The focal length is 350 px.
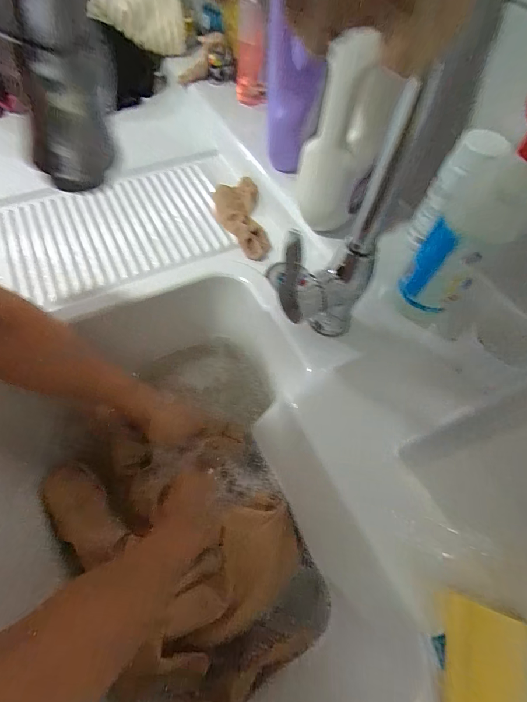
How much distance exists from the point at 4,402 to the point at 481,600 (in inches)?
20.07

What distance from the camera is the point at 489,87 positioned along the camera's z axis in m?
0.358

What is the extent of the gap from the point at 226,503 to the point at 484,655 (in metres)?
0.266

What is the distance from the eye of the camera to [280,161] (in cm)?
50.9

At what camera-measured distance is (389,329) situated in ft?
1.338

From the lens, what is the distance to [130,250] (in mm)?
462

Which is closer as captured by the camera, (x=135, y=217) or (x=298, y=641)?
(x=298, y=641)

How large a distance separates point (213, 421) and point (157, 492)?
0.116 m

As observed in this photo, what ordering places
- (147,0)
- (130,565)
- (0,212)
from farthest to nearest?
(147,0) > (0,212) > (130,565)

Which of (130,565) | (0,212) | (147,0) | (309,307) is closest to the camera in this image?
(309,307)

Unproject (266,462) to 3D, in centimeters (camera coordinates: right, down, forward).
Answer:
(0.0, 14.6, 46.7)

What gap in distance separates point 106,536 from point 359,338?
0.375 metres

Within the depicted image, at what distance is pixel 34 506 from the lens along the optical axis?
1.265 feet

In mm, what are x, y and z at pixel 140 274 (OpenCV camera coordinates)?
(-167, -104, 450)

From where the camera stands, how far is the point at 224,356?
1.736 ft

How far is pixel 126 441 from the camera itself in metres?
0.466

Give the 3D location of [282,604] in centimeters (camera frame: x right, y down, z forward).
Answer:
(1.9, 29.1, 41.6)

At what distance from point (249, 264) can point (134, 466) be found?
0.313m

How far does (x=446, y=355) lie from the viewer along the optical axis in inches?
15.24

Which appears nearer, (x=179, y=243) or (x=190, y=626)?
(x=190, y=626)

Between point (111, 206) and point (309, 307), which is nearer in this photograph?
point (309, 307)

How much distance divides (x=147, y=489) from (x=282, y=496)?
0.174 meters

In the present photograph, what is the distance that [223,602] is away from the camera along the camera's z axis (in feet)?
1.320
